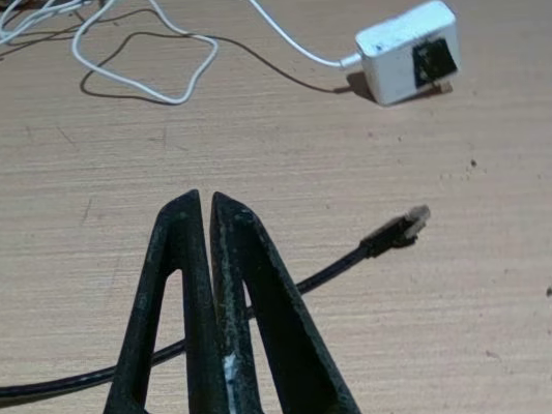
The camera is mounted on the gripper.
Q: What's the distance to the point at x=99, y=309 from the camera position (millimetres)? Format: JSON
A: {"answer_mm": 344}
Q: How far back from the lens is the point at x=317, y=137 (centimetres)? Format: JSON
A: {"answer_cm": 46.0}
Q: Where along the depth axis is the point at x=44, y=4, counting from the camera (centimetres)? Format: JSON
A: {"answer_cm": 58.0}
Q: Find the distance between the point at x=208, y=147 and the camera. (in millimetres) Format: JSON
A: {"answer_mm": 447}
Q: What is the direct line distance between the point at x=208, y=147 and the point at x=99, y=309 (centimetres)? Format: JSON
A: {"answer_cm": 14.7}
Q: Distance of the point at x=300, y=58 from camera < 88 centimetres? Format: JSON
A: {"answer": true}
